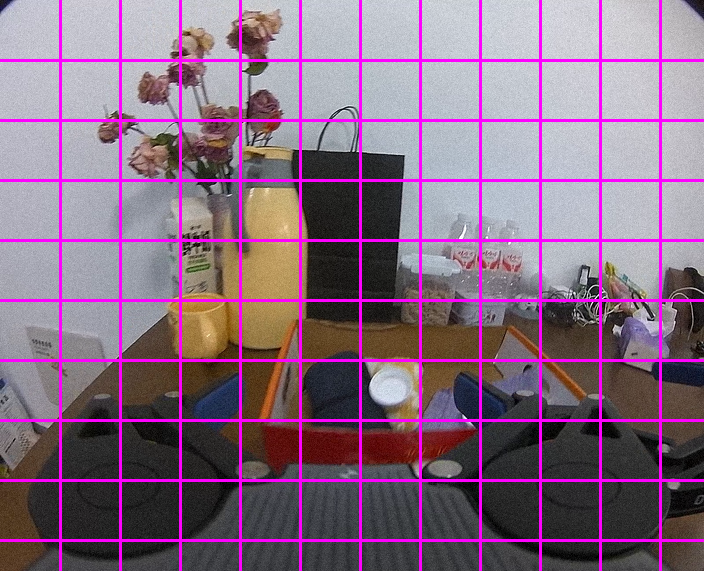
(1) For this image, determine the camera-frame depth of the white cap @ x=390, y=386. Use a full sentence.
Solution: The distance from the camera to the white cap @ x=390, y=386 is 11.7 inches.
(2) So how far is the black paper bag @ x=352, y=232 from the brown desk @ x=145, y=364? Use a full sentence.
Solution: The black paper bag @ x=352, y=232 and the brown desk @ x=145, y=364 sit about 16.7 inches from each other.
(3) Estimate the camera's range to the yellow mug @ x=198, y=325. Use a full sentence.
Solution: Along the camera's viewing axis, the yellow mug @ x=198, y=325 is 16.9 inches out.
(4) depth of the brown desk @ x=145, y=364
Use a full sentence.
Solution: The photo places the brown desk @ x=145, y=364 at a depth of 16.4 inches.
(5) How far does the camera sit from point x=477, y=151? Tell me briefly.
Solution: Looking through the camera, point x=477, y=151 is about 26.2 inches away.
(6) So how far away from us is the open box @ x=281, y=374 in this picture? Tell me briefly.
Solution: The open box @ x=281, y=374 is at a depth of 12.7 inches.
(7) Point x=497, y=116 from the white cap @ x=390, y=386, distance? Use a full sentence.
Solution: distance from point x=497, y=116 to the white cap @ x=390, y=386 is roughly 27.0 inches
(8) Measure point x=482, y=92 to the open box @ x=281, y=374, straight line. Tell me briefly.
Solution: Point x=482, y=92 and the open box @ x=281, y=374 are 29.0 inches apart.
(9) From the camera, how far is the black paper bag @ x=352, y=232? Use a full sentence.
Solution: The z-distance from the camera to the black paper bag @ x=352, y=232 is 23.9 inches.
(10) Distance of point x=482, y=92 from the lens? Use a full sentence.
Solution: In this image, the depth of point x=482, y=92 is roughly 24.4 inches.
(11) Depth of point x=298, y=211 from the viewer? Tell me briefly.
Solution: The photo places point x=298, y=211 at a depth of 19.7 inches.
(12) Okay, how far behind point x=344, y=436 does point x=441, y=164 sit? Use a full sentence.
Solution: Subtracting the depth of point x=344, y=436 from that of point x=441, y=164 gives 17.2 inches.
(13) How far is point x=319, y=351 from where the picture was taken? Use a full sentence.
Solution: Seen from the camera, point x=319, y=351 lies at a depth of 18.3 inches.
